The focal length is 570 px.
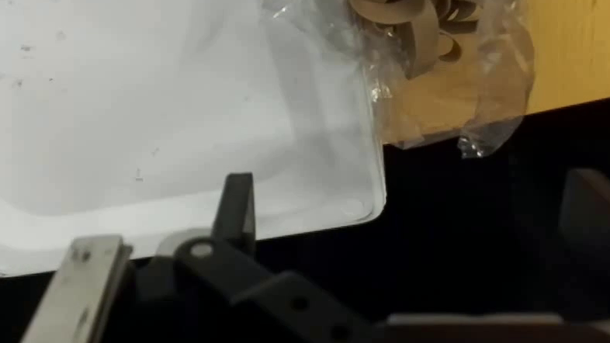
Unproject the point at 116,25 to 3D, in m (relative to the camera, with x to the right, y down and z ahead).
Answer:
(-0.090, -0.070, 0.269)

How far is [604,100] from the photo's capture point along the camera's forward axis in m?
0.497

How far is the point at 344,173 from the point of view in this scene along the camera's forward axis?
323mm

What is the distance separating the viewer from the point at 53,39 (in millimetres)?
274

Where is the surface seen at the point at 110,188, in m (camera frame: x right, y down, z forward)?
(-0.114, 0.009, 0.335)

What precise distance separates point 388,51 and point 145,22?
0.117m

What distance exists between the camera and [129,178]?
33.0cm

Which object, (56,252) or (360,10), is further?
(56,252)

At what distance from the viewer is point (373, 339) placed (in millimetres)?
83

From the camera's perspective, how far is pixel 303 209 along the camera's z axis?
34.3 cm

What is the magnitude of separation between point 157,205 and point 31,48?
0.373ft

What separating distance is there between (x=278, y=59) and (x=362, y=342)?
0.694ft

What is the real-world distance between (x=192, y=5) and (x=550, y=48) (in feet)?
0.976

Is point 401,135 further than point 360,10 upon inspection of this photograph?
Yes

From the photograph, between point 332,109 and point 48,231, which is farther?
point 48,231

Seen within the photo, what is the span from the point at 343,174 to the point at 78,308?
23.4 centimetres

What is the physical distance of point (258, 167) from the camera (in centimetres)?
32.3

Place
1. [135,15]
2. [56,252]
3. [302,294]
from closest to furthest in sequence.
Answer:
[302,294], [135,15], [56,252]

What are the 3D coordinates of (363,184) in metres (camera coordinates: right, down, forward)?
(0.034, 0.007, 0.328)

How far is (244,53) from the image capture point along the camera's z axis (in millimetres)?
276

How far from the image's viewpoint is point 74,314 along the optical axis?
0.318ft

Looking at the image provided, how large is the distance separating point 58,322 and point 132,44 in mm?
204

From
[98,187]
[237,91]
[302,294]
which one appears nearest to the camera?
[302,294]
